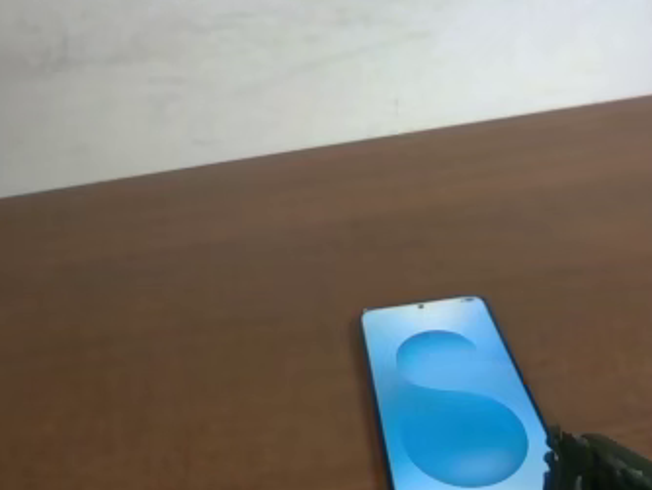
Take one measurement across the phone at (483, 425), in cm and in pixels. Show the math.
Real size ≈ 7.4 cm
Edges: (384, 443), (540, 416)
Size in pixels = √((540 - 384)² + (443 - 416)²) = 158 px
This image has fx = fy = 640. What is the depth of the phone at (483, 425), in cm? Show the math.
Distance from the camera = focal length × real size / size in pixels = 640 × 7.4 / 158 = 30.0 cm
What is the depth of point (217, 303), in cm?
42.4
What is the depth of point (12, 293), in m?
0.47
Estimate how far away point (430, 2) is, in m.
0.56
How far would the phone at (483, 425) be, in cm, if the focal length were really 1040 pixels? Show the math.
Distance from the camera = focal length × real size / size in pixels = 1040 × 7.4 / 158 = 48.7 cm
